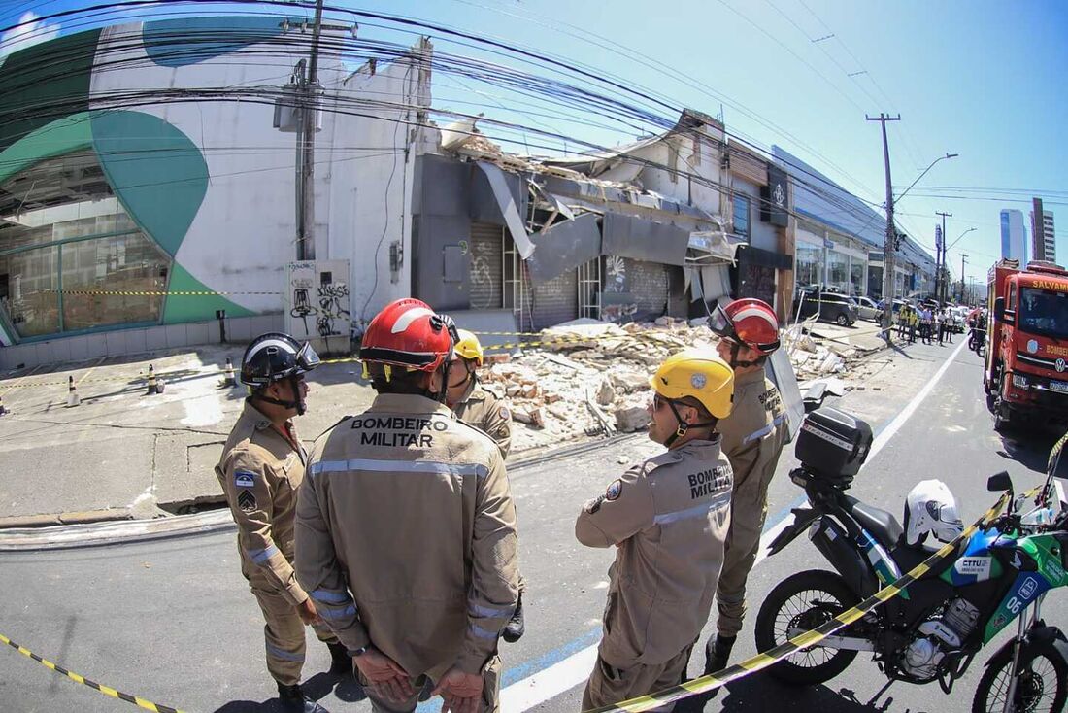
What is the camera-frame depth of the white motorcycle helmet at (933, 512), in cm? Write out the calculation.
Edge pixels: (922, 480), (922, 544)
Real size parallel to the image plane ~ 29.4 cm
Apparent size = 544 - 480 = 64 px
Focal length ~ 580 px
Depth = focal length * real size / apparent size = 580 * 29.4 / 64 = 266.4 cm
